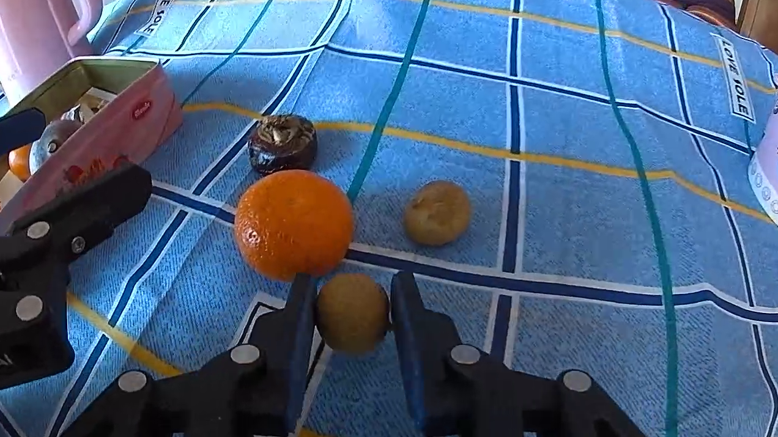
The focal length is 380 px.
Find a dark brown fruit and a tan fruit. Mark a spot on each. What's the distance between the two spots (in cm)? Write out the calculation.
Dark brown fruit: pixel (283, 143), depth ≈ 18.8 cm
Tan fruit: pixel (436, 214), depth ≈ 14.6 cm
Offset in the image plane ≈ 7.5 cm
Depth offset = 18.8 - 14.6 = 4.2 cm
Straight-line distance = √(offset in the image plane² + depth offset²) = √(7.5² + 4.2²) = 8.6 cm
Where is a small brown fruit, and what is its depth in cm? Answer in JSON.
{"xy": [353, 313], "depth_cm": 10.7}
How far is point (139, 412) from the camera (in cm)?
5.4
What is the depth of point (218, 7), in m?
0.355
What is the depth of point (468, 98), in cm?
23.1
